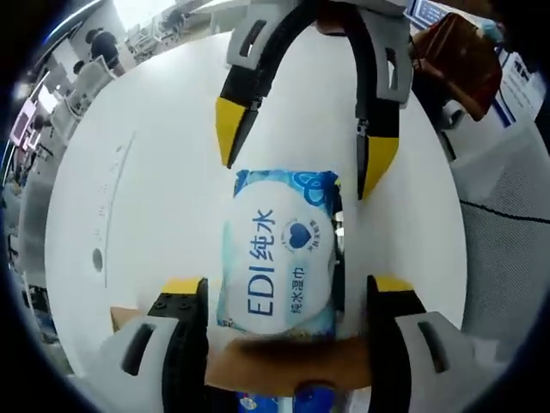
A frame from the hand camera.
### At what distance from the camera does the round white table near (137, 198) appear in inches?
roughly 8.1 inches

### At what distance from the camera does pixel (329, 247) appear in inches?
roughly 4.5 inches

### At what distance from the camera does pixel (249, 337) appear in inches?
roughly 5.9 inches

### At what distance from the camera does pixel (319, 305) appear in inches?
roughly 4.2 inches

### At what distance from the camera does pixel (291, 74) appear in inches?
roughly 10.7 inches

